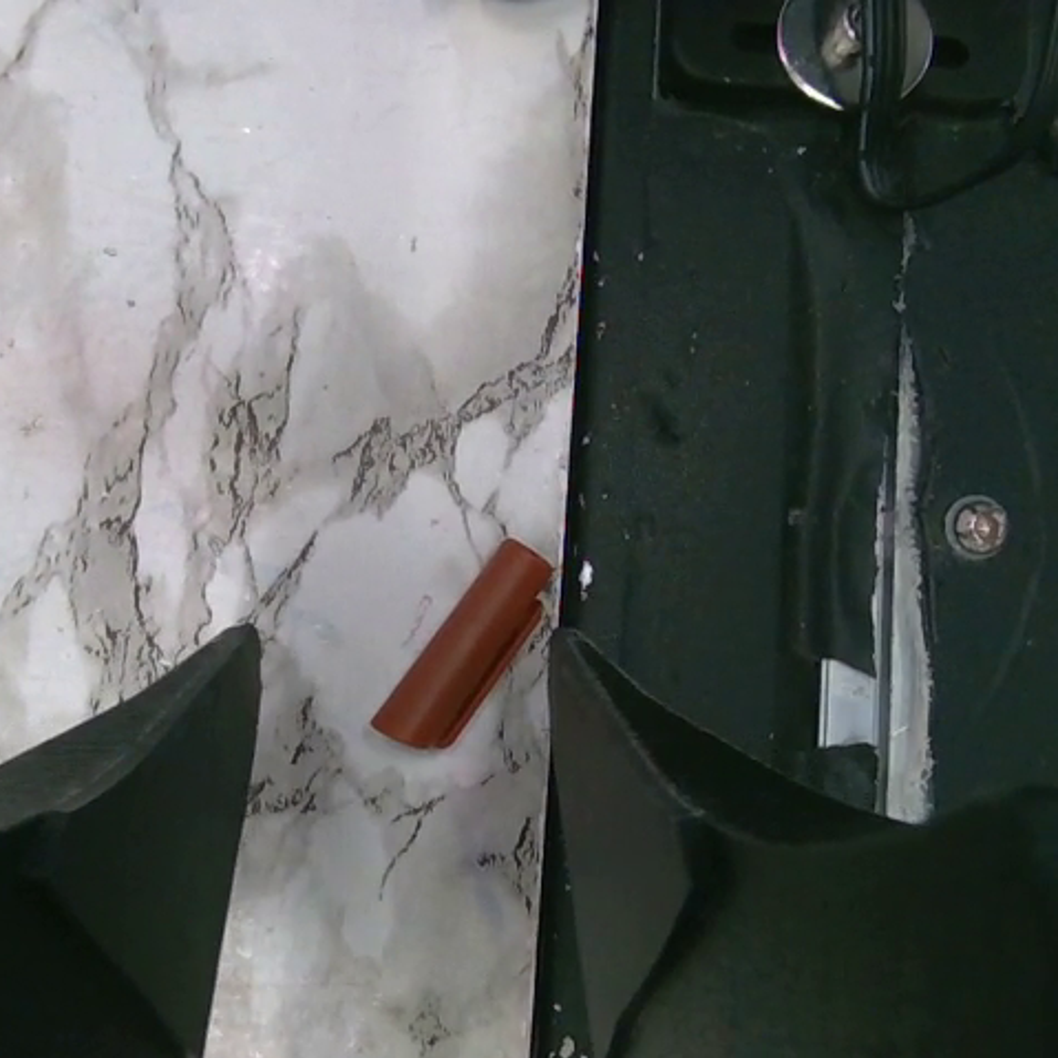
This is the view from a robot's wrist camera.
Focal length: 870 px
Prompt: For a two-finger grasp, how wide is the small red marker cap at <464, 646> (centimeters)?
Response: The small red marker cap at <464, 646> is approximately 1.5 cm in width.

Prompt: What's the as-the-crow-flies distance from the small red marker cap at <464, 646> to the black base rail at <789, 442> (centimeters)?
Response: The black base rail at <789, 442> lies at a distance from the small red marker cap at <464, 646> of about 7.4 cm.

